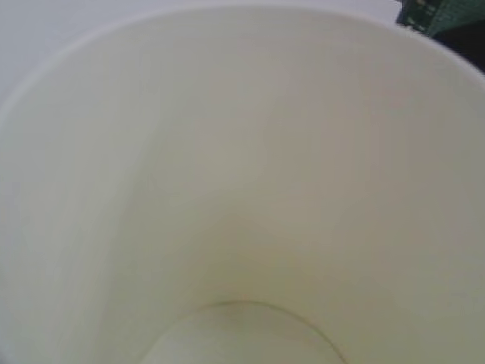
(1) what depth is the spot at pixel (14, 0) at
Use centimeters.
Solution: The depth of the spot at pixel (14, 0) is 42.8 centimeters.
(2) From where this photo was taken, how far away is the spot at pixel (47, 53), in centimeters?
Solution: Measured from the camera, the spot at pixel (47, 53) is 37.7 centimeters away.
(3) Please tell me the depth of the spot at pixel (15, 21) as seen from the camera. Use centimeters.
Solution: The spot at pixel (15, 21) has a depth from the camera of 40.2 centimeters.
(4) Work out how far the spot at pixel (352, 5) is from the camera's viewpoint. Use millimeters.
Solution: The camera sees the spot at pixel (352, 5) at a depth of 615 millimeters.
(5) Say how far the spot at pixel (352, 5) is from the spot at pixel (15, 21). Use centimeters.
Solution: Straight-line distance, the spot at pixel (352, 5) to the spot at pixel (15, 21): 40.2 centimeters.
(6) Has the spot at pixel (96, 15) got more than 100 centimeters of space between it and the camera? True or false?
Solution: false
